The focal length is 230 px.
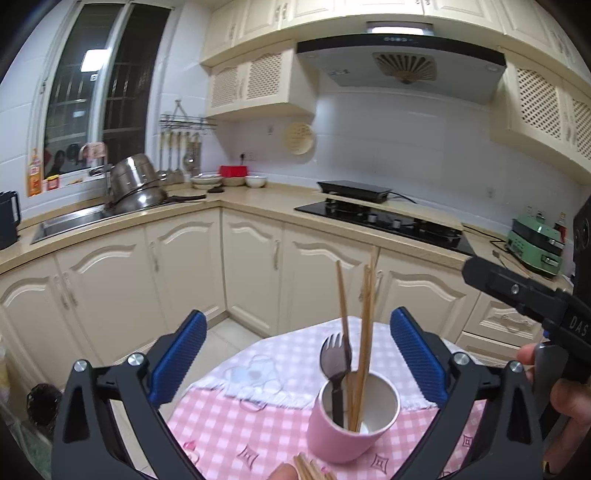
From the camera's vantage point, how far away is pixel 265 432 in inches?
8.42

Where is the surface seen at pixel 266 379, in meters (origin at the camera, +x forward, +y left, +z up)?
(0.296, 0.046, -0.198)

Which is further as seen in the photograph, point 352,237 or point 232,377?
point 352,237

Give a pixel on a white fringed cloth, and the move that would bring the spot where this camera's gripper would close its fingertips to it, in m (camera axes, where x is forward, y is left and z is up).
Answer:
(259, 373), offset (0.176, 0.059, -0.158)

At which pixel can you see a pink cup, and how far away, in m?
(332,432), 0.147 m

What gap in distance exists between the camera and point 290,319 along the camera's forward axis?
1088 mm

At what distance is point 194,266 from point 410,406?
109.5 centimetres

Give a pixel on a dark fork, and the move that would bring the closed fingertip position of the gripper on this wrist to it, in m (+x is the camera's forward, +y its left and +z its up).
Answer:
(334, 355), offset (0.065, -0.035, -0.067)

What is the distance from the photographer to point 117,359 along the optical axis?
73.3cm

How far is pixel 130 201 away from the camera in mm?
852

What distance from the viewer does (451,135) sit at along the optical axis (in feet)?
2.968

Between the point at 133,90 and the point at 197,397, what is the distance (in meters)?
1.689

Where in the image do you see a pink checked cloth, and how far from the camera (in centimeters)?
(222, 425), 21.3 centimeters

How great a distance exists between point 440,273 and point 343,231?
37.6cm

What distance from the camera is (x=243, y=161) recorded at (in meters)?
1.709

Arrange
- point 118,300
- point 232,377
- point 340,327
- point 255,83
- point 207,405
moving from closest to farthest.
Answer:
1. point 207,405
2. point 232,377
3. point 340,327
4. point 118,300
5. point 255,83

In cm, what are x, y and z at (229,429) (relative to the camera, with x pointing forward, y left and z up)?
(20.9, 8.6, -23.0)

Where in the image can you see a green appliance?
(536,247)

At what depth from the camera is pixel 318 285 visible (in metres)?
0.933

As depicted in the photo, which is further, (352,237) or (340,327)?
(352,237)

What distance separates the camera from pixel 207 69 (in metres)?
1.229

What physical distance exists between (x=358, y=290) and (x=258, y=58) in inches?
56.12

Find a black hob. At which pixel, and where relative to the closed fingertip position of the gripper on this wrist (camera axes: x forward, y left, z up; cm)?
[388,217], offset (74.2, -37.0, 15.6)
